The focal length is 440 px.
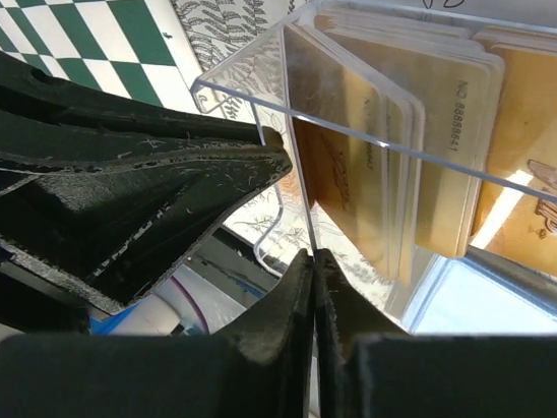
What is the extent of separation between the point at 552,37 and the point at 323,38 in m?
0.065

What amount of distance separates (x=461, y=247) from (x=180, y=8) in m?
0.166

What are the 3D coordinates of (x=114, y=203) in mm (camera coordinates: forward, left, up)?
(144, 52, 2)

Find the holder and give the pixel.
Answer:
(314, 246)

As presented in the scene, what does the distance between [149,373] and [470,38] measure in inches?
4.86

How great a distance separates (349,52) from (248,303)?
370mm

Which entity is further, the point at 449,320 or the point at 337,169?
the point at 449,320

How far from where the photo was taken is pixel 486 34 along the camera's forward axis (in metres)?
0.118

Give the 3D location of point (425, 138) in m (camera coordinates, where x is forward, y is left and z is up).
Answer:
(0.128, -0.044, 0.021)

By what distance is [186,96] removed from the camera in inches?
10.22

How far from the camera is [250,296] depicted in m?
0.448

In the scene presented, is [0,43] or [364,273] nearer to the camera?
[364,273]

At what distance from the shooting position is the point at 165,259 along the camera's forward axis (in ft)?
0.539

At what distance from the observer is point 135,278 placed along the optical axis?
0.163m

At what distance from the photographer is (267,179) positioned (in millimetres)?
167

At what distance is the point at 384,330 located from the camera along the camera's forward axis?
0.264ft

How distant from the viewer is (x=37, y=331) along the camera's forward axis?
0.467 ft

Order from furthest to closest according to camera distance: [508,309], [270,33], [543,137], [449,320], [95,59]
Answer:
[95,59] > [449,320] > [508,309] > [270,33] > [543,137]
